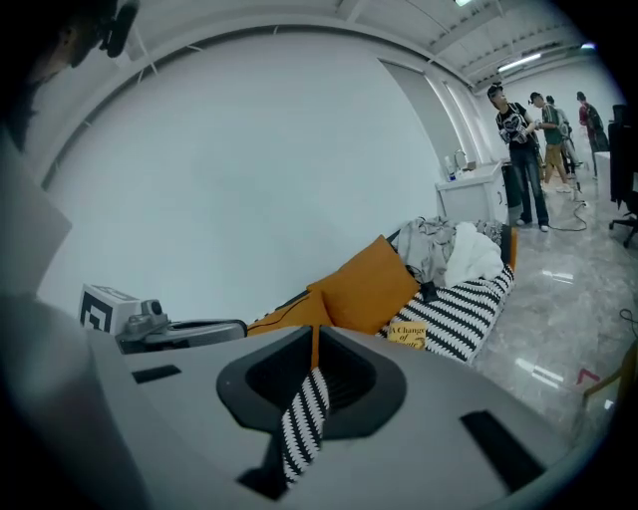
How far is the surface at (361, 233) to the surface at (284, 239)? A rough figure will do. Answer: around 0.45 m
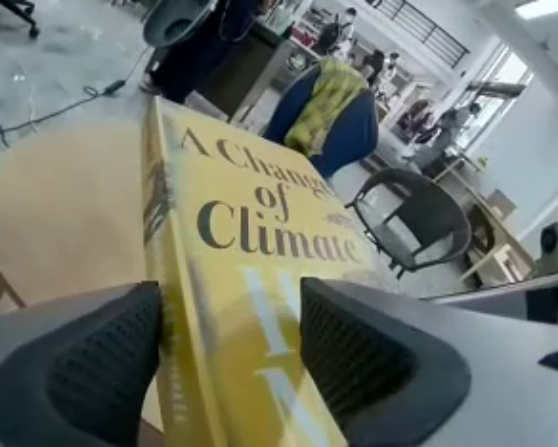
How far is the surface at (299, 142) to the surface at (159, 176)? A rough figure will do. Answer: around 0.94 m
